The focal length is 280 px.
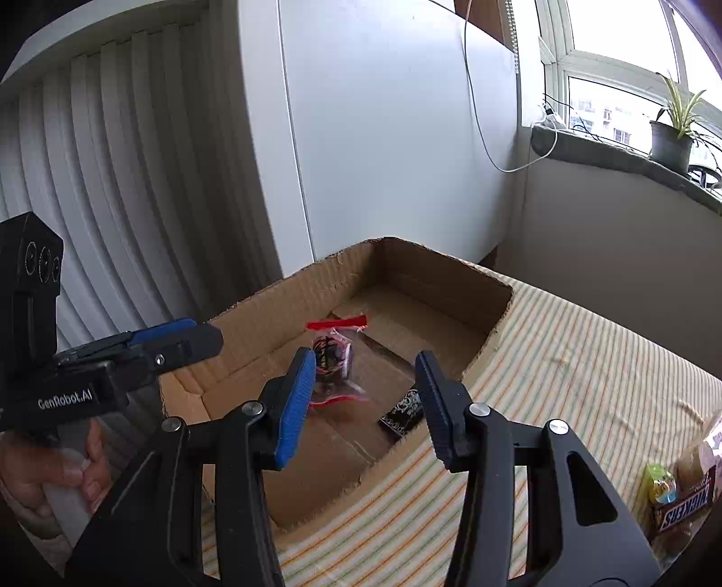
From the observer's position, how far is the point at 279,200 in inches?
8.47

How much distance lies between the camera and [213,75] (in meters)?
0.18

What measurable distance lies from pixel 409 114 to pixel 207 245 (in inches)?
11.73

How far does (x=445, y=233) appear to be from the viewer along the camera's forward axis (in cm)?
44.9

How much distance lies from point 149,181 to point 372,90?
26.3 centimetres

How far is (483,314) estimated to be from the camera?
9.42 inches

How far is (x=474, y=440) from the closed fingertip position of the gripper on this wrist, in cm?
7.1

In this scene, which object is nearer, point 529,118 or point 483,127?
point 483,127

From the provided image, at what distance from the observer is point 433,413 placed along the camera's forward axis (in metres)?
0.08

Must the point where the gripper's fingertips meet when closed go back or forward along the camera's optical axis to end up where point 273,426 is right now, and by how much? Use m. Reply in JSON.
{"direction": "back", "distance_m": 0.057}

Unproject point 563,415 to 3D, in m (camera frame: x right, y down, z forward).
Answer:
(0.163, 0.106, 0.163)

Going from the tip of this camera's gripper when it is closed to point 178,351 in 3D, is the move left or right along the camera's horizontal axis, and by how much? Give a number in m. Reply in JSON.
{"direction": "left", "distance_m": 0.090}

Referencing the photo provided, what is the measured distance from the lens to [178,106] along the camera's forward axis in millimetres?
209

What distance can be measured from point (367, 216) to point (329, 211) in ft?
0.18

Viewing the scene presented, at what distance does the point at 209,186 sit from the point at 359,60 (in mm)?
219

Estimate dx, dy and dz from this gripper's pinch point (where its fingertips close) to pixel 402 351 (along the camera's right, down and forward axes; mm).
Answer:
(35, 23, 112)

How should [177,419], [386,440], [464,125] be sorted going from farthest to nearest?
1. [464,125]
2. [386,440]
3. [177,419]

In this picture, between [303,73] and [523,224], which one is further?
[523,224]

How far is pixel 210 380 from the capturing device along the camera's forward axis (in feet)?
0.70

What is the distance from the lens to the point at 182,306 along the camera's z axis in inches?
12.28

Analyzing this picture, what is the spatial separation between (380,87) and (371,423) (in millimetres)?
318

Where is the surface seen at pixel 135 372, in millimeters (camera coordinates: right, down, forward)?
(-101, 39, 89)

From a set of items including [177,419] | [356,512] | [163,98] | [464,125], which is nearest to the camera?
[177,419]

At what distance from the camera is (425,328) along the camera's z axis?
262 millimetres

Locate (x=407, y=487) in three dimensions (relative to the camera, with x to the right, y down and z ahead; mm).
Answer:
(29, 132, 144)

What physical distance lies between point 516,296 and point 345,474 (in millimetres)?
261

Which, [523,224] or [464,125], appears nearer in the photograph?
[464,125]
